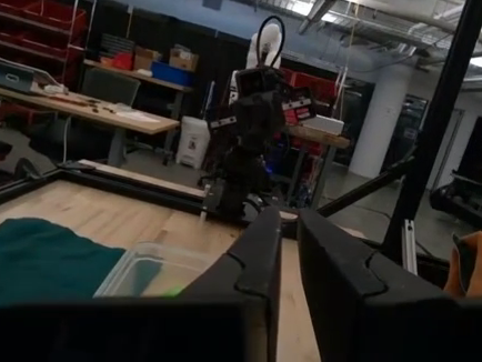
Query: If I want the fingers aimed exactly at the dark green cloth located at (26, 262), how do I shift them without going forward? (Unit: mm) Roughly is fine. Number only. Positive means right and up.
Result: -292, -204
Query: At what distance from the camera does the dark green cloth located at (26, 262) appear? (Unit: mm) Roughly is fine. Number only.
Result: 433
